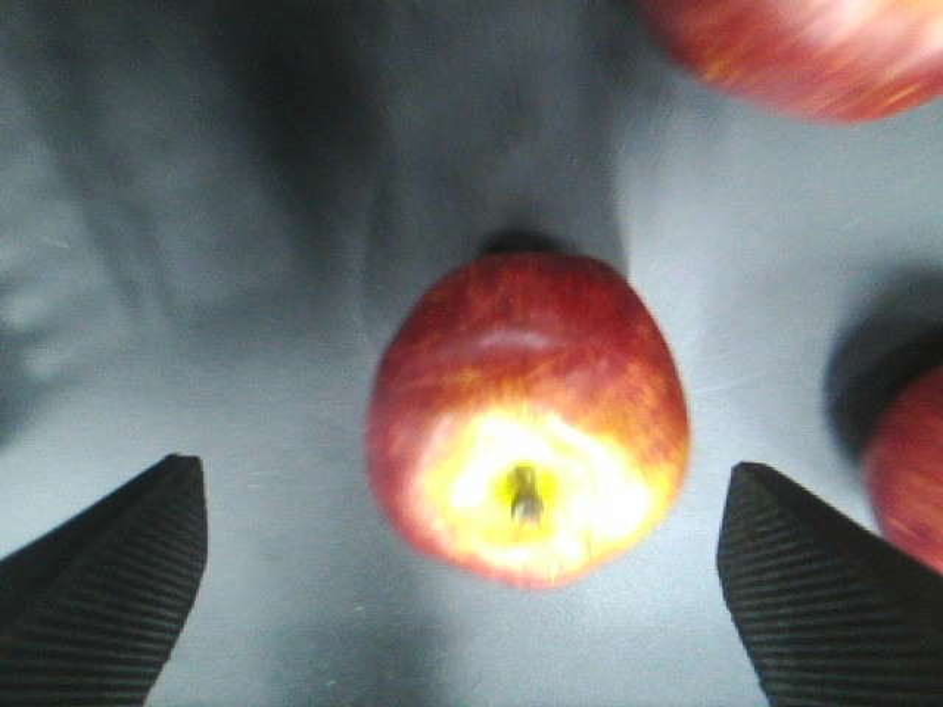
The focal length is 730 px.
lateral and vertical TCP move to the red apple at (528, 421) (centimetres; count right and up as positive) ... 1, 0
depth reading for the red apple at (528, 421) (centimetres) ... 14
